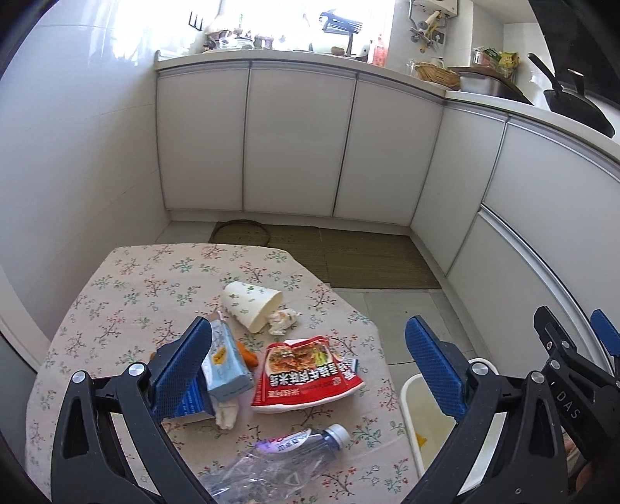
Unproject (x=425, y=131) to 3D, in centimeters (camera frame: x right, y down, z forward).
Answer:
(48.8, -51.3, 82.8)

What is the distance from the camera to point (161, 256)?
1.450 ft

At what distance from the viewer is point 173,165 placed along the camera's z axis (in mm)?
853

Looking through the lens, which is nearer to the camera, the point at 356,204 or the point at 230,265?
the point at 230,265

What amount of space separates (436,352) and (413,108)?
1.00m

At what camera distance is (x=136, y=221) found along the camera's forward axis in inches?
28.94

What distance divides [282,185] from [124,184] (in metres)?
0.63

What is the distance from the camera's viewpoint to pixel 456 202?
75.5 centimetres

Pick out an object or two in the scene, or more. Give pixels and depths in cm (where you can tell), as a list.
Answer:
- floral-clothed table (128, 287): 36.3 cm
- light blue carton (227, 363): 24.0 cm
- tipped white paper cup (250, 304): 34.7 cm
- red snack bag (306, 372): 25.2 cm
- crushed clear bottle (287, 458)
- dark blue box (194, 403): 19.9 cm

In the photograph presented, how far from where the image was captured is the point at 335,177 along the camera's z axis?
37.41 inches

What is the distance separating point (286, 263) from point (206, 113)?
0.70 m

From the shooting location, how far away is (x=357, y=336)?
37.0 centimetres

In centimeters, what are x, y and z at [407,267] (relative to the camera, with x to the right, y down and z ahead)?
(42.4, 5.9, 97.3)

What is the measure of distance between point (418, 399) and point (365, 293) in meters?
0.48

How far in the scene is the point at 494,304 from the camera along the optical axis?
21.41 inches

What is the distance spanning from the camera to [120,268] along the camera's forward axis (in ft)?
1.33

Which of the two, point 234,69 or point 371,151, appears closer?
point 234,69

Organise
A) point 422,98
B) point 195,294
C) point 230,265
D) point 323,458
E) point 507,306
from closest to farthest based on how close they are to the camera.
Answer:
point 323,458, point 195,294, point 230,265, point 507,306, point 422,98
